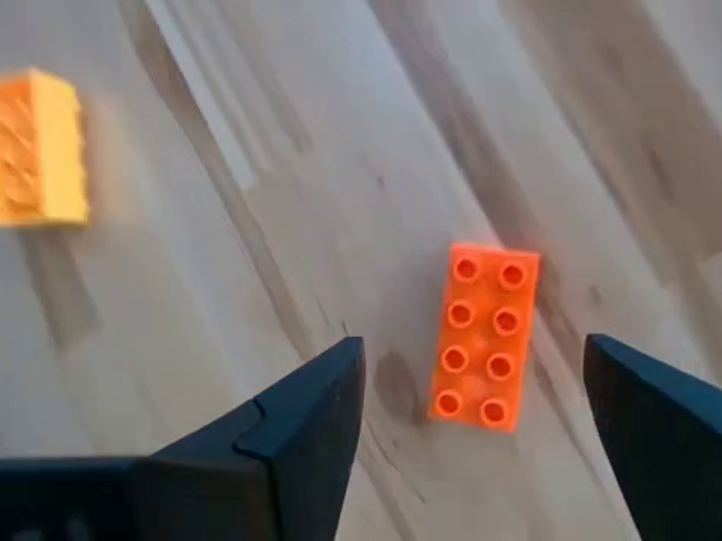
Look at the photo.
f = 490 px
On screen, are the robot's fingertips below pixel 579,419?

No.

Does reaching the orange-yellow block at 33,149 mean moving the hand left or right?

Left.

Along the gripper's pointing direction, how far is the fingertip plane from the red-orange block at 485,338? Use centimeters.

5.7 cm.

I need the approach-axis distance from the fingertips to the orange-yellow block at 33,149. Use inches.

4.8 in.

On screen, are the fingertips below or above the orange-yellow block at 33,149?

Below.

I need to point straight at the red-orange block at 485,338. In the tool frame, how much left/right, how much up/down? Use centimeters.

Right: 0.7 cm, then down: 2.7 cm.

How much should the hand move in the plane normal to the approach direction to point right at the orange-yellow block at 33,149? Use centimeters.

Left: 18.8 cm, then up: 3.1 cm.

